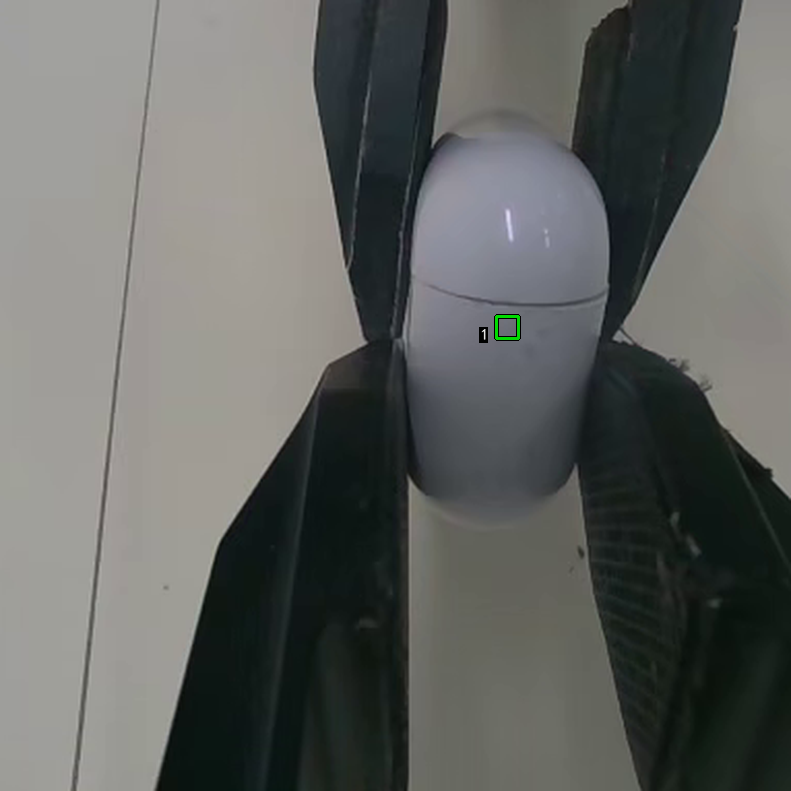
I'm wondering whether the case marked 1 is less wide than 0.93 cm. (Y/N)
N
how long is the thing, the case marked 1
4.1 cm
